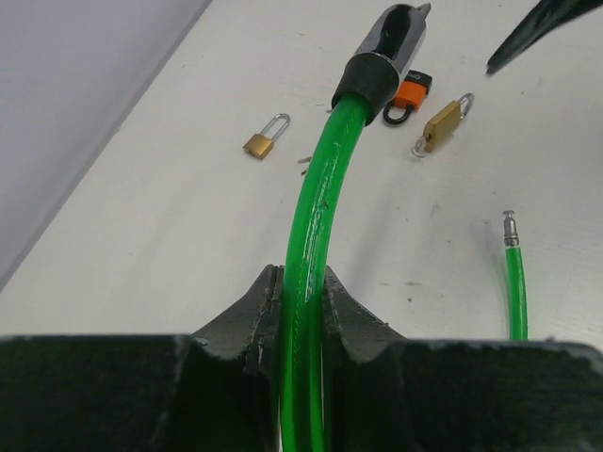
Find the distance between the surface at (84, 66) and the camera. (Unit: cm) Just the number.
50.6
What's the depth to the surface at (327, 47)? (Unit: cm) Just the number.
53.0
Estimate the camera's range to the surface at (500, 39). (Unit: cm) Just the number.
47.2
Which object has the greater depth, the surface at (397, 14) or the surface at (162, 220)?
surface at (162, 220)
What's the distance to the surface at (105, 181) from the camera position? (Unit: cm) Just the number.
50.5
